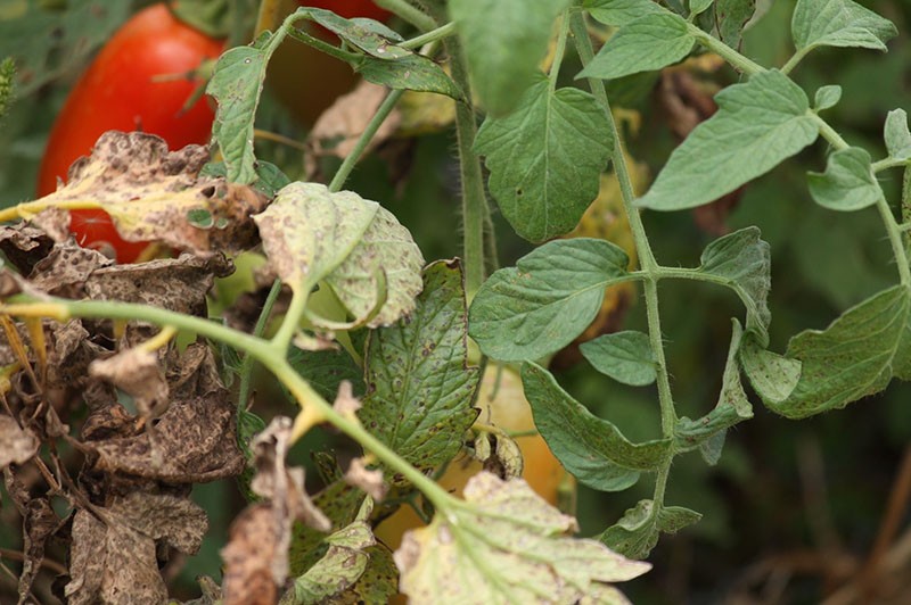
Say whether the green stem at (x=639, y=238) is located less than 20 cm from the camera that shot this. Write 1 for yes and 0 for no.
0
What's the length of the vector from the green stem at (x=639, y=238) to the withered leaf at (x=158, y=192)? Round it.
12 cm
Is it more than 30 cm from the camera to the withered leaf at (x=158, y=192)? Write 1 for yes and 0 for no.
1
does the small green leaflet at (x=424, y=375) sit further than 80 cm away from the lens
Write 1 for yes and 0 for no.
0
Depth estimate for the leaf stem at (x=469, y=179), please. Round it.
50 cm
Give the depth of the yellow-orange tomato at (x=465, y=466) relative to the camera. Round it.
51 cm
